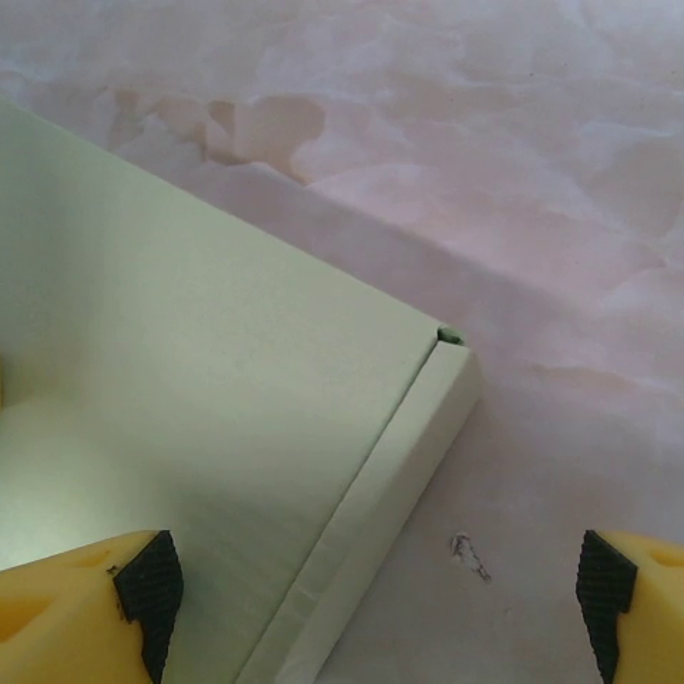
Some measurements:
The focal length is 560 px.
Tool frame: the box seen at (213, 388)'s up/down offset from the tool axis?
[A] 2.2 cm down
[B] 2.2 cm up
B
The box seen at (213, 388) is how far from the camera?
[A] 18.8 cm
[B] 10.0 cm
B
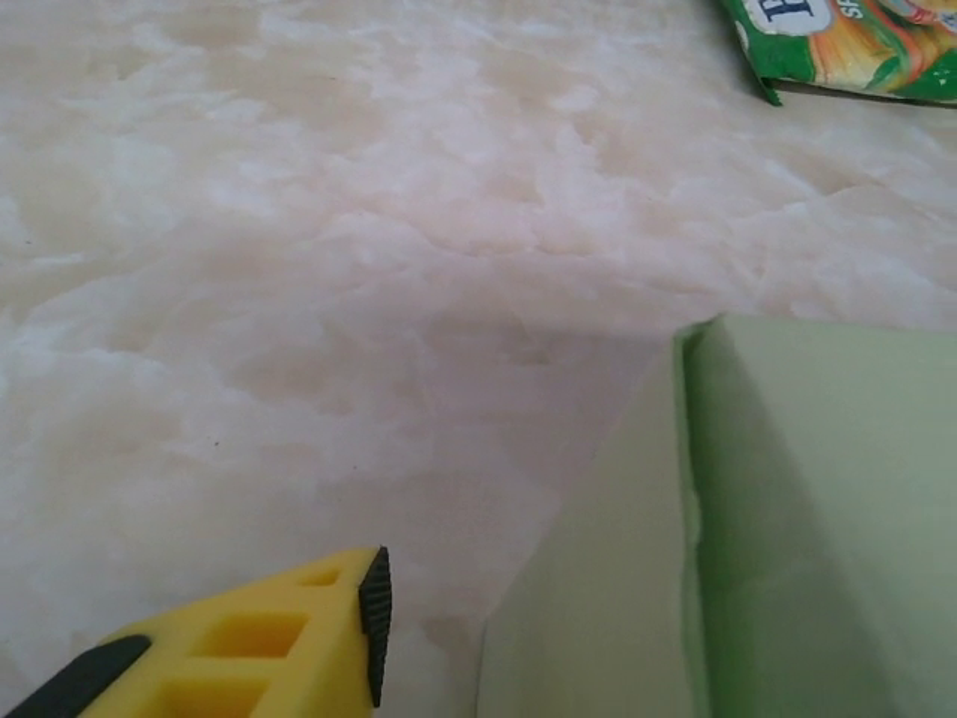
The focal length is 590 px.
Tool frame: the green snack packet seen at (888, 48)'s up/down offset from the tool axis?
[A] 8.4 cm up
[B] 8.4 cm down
A
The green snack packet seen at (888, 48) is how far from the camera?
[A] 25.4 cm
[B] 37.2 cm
A
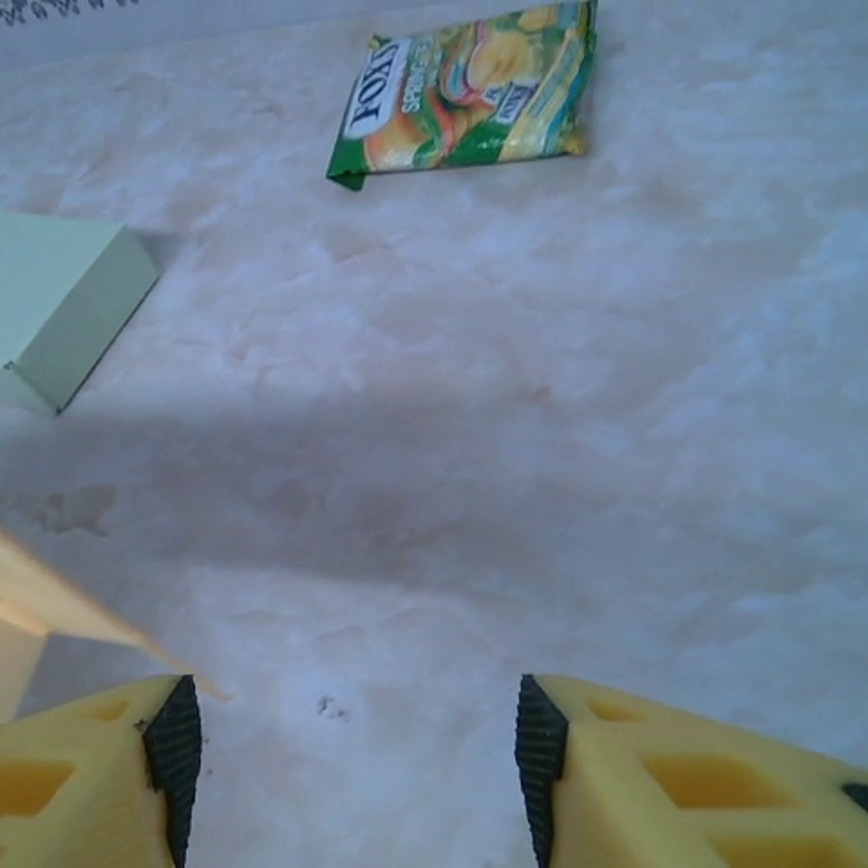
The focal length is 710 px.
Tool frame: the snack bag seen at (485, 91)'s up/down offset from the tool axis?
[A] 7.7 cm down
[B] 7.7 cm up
B
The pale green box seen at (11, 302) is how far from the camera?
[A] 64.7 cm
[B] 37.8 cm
B
